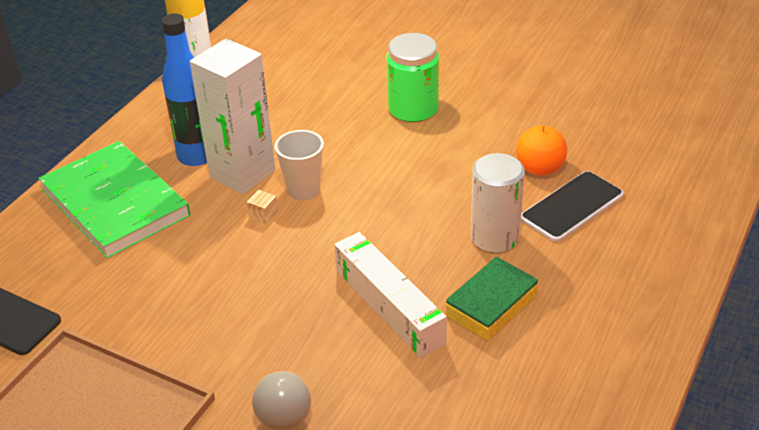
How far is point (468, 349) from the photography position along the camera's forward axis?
4.261ft

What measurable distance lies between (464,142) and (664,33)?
0.462m

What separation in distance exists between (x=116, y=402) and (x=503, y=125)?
28.47 inches

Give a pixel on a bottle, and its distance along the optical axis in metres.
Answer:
[182, 93], 1.503 metres

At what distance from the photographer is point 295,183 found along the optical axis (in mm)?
1495

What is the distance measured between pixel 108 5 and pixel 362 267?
2664 mm

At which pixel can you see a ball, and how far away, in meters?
(281,400), 1.173 meters

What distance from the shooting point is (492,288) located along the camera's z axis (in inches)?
52.53

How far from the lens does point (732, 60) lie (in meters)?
1.755

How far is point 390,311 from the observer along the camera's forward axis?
130.9 centimetres

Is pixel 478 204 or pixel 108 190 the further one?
pixel 108 190

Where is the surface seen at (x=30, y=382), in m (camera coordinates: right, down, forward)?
(-0.415, 0.200, 1.277)

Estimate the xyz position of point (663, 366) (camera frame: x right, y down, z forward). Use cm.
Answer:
(33.6, 18.0, 126.9)

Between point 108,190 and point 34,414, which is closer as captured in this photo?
point 34,414

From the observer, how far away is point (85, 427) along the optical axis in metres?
1.224

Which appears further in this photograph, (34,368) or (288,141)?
(288,141)

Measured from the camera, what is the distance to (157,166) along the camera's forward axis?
62.61 inches

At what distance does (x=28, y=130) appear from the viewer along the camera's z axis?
10.417 feet

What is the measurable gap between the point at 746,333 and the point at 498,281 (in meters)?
1.350
